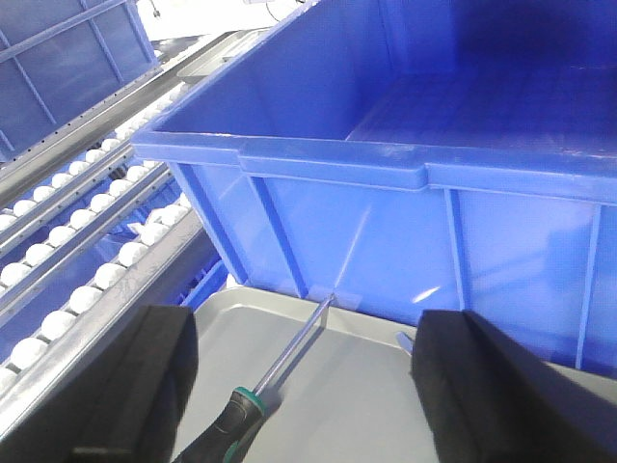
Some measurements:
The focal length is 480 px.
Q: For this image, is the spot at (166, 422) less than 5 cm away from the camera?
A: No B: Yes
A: A
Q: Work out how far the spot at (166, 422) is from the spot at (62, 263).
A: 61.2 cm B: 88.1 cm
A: A
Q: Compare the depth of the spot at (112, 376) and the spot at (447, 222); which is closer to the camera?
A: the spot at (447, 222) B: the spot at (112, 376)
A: B
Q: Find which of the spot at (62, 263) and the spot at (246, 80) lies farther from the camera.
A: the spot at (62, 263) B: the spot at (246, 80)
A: A
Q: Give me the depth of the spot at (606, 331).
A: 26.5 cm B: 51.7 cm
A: A
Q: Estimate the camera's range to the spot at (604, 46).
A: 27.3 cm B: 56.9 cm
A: B
